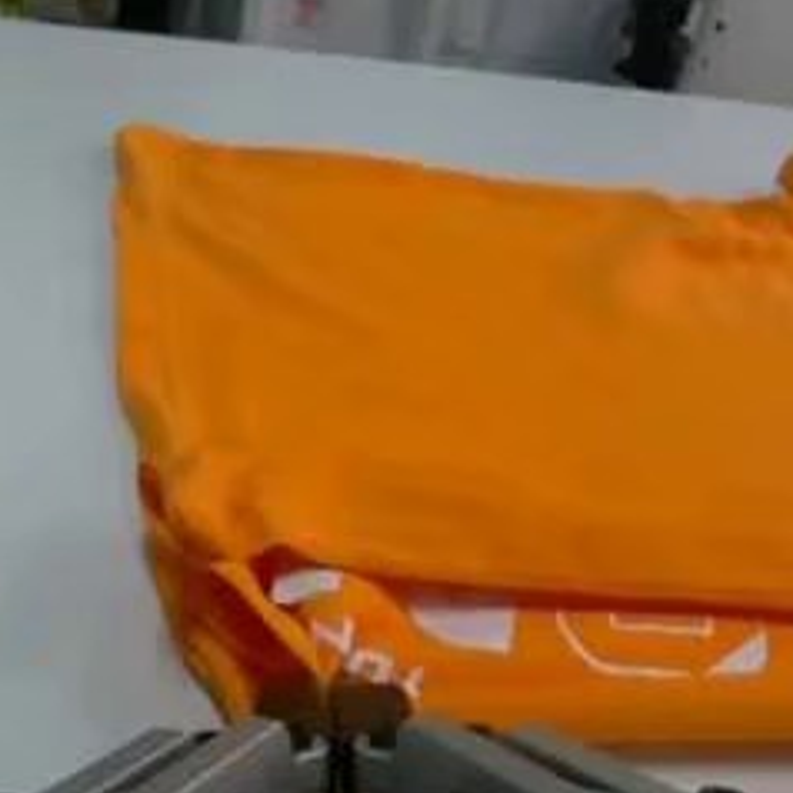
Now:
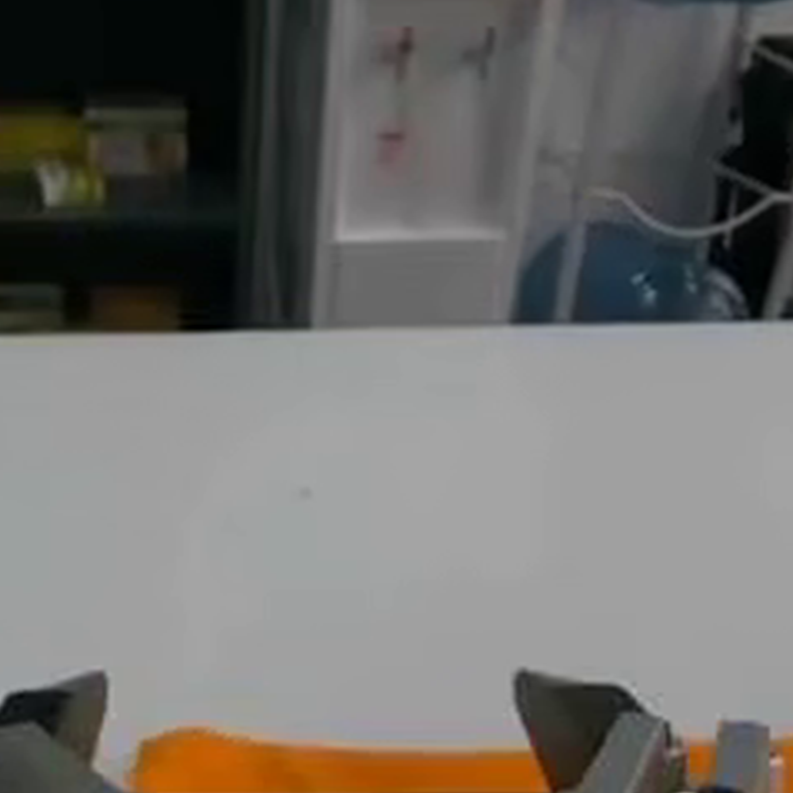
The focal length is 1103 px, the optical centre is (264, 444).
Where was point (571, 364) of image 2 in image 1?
[413, 84]
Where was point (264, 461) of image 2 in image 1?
[168, 102]
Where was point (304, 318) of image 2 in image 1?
hidden
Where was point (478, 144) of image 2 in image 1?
[387, 18]
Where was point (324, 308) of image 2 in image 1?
hidden
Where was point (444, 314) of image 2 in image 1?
hidden
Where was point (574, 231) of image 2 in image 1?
hidden
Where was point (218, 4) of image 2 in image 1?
out of view
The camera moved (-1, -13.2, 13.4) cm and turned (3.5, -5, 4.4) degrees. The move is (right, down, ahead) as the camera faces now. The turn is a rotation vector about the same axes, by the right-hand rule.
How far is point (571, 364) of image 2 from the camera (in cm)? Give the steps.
Same point in image 1: (413, 84)
Lens distortion: small
With the camera's turn undone = (413, 84) rotated by (-3.5, 5, -4.4) degrees = (483, 139)
Shift in y = 139 − 364 = -225 px
Pixels from centre = 139 − 444 = -305 px
Depth = (focal length × move down − pixels from centre × move ahead) / shift = (1103 × (-13.2) − (-305) × 13.4) / (-225) = (-14559.6 − (-4087)) / (-225) = -10472.6 / (-225) = 46.5 cm
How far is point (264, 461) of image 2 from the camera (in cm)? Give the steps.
Same point in image 1: (168, 102)
Lens distortion: small
With the camera's turn undone = (168, 102) rotated by (-3.5, 5, -4.4) degrees = (242, 180)
Shift in y = 180 − 461 = -281 px
Pixels from centre = 180 − 444 = -264 px
Depth = (focal length × move down − pixels from centre × move ahead) / shift = (1103 × (-13.2) − (-264) × 13.4) / (-281) = (-14559.6 − (-3537.6)) / (-281) = -11022 / (-281) = 39.2 cm
